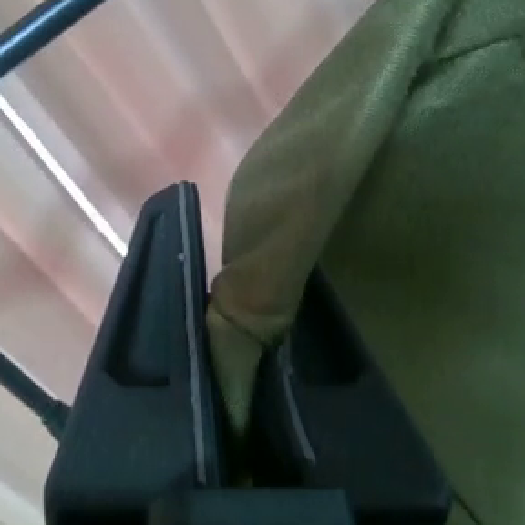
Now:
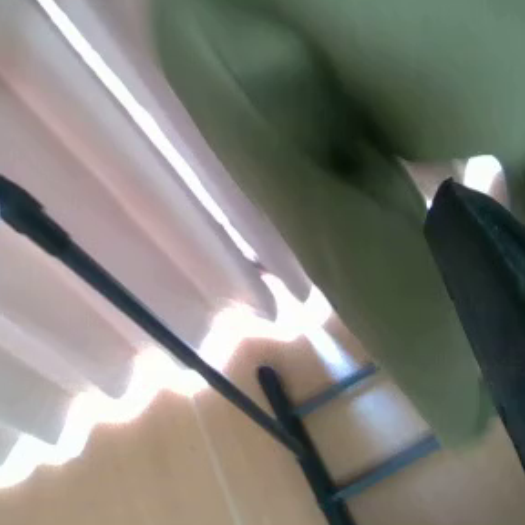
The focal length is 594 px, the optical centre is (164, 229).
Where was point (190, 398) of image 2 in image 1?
out of view
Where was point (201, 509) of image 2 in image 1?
out of view
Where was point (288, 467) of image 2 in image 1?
out of view
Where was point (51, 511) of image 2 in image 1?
out of view
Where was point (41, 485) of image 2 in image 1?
out of view
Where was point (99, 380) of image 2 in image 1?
out of view
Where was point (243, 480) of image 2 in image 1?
out of view
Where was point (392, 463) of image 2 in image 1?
out of view
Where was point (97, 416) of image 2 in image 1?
out of view
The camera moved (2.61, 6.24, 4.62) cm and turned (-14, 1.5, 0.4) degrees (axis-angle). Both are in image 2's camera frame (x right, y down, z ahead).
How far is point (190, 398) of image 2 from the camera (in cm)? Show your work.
Match in image 1: out of view, so can't triangulate
Depth by eye: about 123.3 cm
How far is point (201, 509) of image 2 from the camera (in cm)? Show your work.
Match in image 1: out of view, so can't triangulate
Depth by eye: about 110.2 cm
